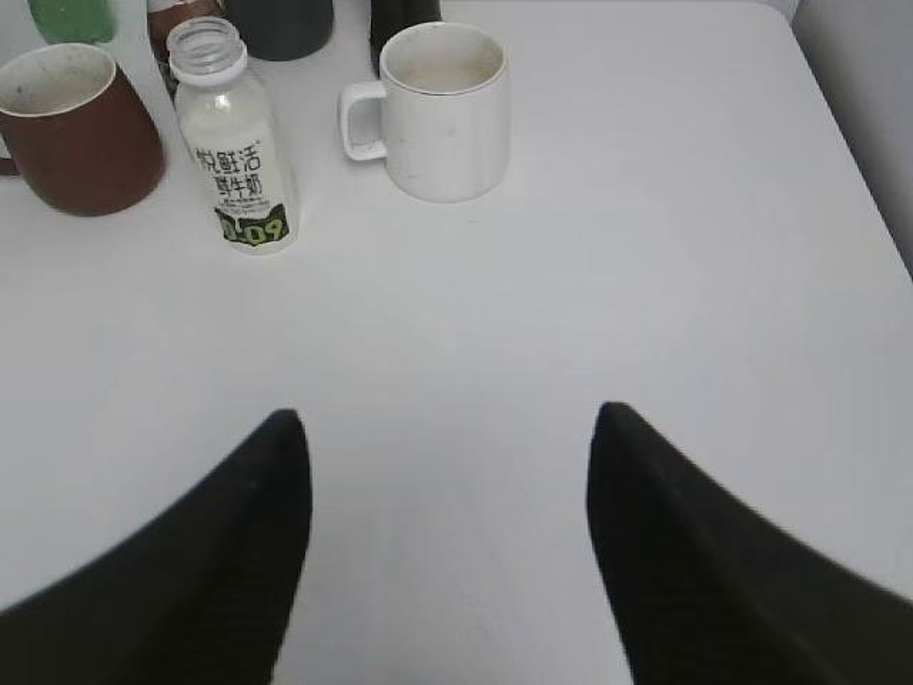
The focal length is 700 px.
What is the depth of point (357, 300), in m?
0.43
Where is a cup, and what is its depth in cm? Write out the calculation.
Pixel: (77, 129)
Endpoints: (82, 44), (82, 214)
Span in pixels = 214 - 44 = 170 px
Actual span: about 11.0 cm
Depth = focal length * actual span / span in pixels = 700 * 11.0 / 170 = 45.3 cm
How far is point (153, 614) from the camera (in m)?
0.07
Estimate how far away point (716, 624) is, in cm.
7.0
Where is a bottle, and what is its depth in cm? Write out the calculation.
Pixel: (226, 120)
Endpoints: (189, 149), (273, 121)
Span in pixels = sqrt((273 - 189)^2 + (149 - 121)^2) = 89 px
Actual span: about 4.8 cm
Depth = focal length * actual span / span in pixels = 700 * 4.8 / 89 = 37.8 cm
